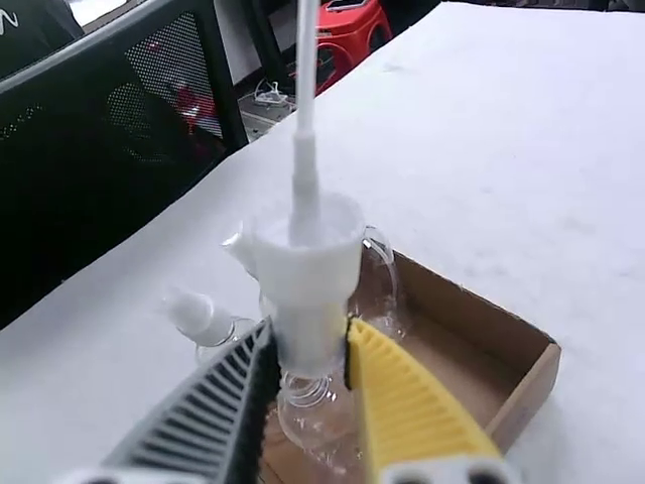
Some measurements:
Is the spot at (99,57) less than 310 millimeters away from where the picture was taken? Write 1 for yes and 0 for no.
0
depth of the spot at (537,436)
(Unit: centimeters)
About 25.8 centimeters.
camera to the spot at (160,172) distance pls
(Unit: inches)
About 23.8 inches.
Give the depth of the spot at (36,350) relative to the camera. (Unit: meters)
About 0.421 meters.
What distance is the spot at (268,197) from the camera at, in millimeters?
About 483 millimeters.
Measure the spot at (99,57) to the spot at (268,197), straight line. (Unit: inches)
About 8.1 inches.
